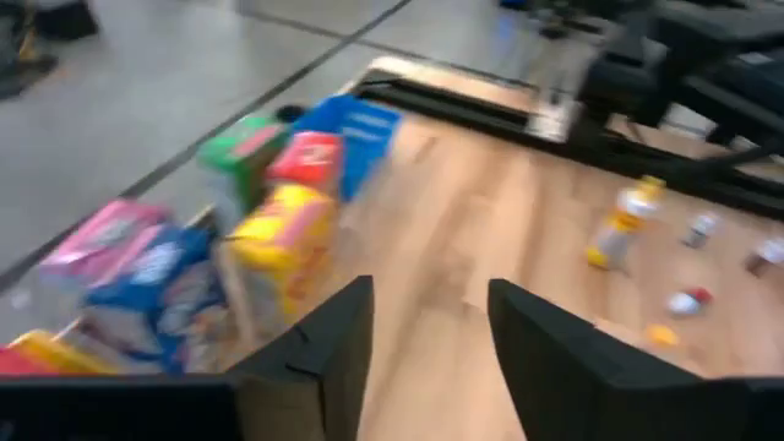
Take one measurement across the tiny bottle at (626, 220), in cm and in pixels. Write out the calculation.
Physical size ≈ 11.2 cm
Edges: (600, 266), (652, 177)
Apparent size = √((652 - 600)² + (266 - 177)²) = 103 px
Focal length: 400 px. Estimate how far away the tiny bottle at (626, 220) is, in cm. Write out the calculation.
Distance = focal length · physical size / apparent size = 400 · 11.2 / 103 = 43.5 cm
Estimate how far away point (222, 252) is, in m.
0.277
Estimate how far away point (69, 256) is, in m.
0.248
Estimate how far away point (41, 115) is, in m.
2.021
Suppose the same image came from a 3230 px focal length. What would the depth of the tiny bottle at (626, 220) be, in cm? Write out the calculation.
Distance = focal length · physical size / apparent size = 3230 · 11.2 / 103 = 351.2 cm
